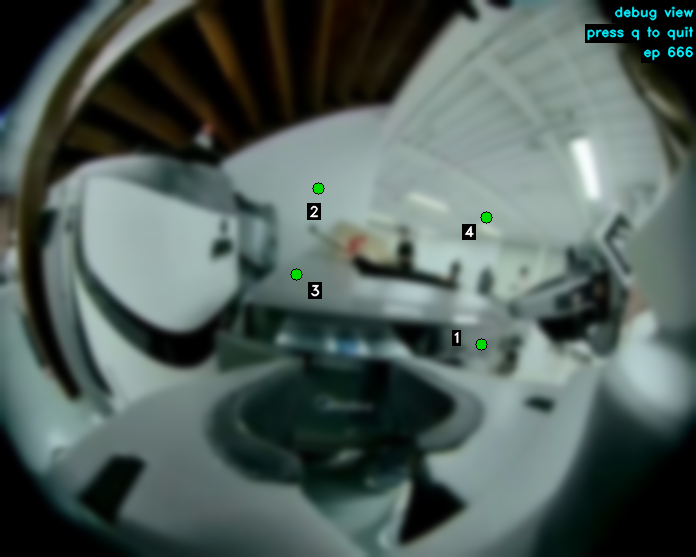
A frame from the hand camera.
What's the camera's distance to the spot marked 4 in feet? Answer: 11.4 ft
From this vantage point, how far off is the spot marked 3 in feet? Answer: 0.9 ft
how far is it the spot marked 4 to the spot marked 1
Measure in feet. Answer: 16.7 ft
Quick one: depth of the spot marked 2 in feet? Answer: 4.5 ft
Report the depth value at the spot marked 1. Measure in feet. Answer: 0.7 ft
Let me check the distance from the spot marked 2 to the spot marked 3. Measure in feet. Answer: 4.5 ft
